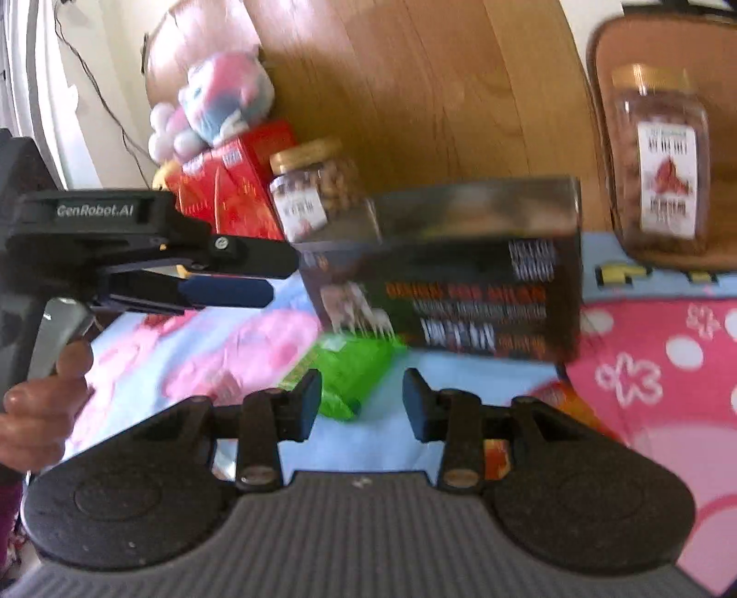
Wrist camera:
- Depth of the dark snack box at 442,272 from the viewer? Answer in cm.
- 18.7 cm
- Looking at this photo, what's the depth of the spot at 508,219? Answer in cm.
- 23.0 cm
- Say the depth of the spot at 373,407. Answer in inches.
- 7.9 in
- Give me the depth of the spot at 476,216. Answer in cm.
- 25.5 cm
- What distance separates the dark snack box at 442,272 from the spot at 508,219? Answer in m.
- 0.087 m
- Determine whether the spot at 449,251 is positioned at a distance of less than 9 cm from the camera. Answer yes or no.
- no
